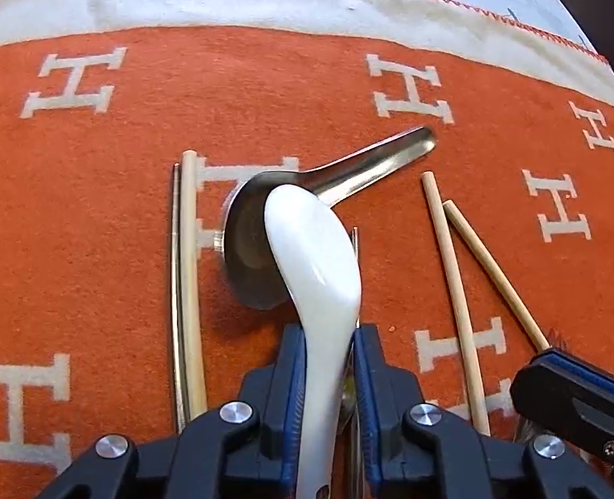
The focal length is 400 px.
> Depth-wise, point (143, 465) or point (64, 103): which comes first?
Point (143, 465).
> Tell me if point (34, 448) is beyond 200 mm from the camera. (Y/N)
N.
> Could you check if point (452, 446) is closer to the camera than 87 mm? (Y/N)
Y.
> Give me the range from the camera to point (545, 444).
Around 64 mm.
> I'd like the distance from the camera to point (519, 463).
Around 66 mm.
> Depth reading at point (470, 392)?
Around 144 mm.
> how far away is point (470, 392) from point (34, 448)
Around 165 mm.
